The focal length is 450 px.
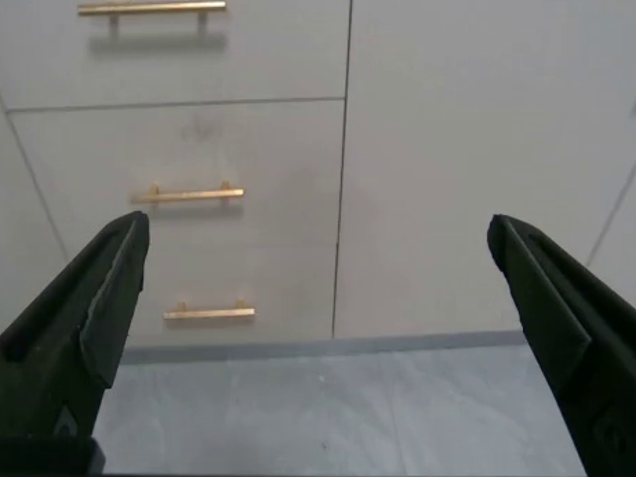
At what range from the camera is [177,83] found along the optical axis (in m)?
0.521

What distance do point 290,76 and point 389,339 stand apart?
561 millimetres

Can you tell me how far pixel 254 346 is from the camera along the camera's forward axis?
0.854m

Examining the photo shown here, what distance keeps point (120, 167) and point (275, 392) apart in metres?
0.489

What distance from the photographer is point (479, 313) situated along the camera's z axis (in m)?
0.871

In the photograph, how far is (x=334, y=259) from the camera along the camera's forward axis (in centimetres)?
73.2

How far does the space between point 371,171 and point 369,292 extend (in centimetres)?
24.7

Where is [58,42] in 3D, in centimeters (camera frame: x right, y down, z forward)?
(-28.6, -21.7, 47.4)

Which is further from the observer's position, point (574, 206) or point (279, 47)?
point (574, 206)

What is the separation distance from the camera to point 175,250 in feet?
2.234

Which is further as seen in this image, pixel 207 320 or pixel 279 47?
pixel 207 320

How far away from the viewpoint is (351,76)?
0.543m

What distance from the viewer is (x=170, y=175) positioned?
0.597 metres

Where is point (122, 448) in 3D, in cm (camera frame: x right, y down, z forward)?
(-33.7, 36.2, 74.8)

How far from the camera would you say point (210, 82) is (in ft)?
1.723

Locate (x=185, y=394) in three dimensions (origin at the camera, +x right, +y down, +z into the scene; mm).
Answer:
(-248, 292, 822)

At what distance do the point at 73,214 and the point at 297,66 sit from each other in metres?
0.376

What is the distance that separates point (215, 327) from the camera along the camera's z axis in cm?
81.1

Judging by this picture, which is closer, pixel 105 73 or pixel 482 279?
pixel 105 73

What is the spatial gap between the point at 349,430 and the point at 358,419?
25 mm

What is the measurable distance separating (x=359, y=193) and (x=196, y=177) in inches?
9.10
